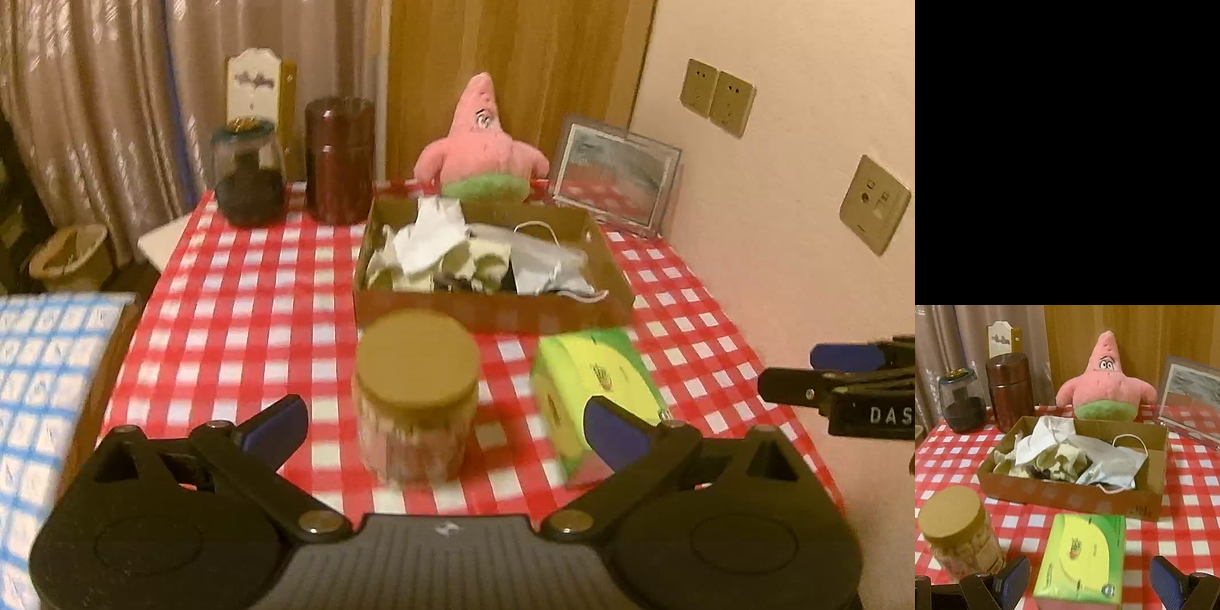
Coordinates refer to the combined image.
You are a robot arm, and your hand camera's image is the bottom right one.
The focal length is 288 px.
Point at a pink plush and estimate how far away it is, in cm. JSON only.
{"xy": [1106, 383], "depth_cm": 62.3}
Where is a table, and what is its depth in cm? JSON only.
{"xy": [1213, 511], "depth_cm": 48.3}
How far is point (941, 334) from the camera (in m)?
1.398
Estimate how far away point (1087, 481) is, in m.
0.473
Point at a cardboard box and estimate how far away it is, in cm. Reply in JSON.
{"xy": [1068, 496], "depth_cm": 48.3}
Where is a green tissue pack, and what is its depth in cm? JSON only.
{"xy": [1082, 567], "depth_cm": 32.4}
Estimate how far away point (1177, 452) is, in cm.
61.9
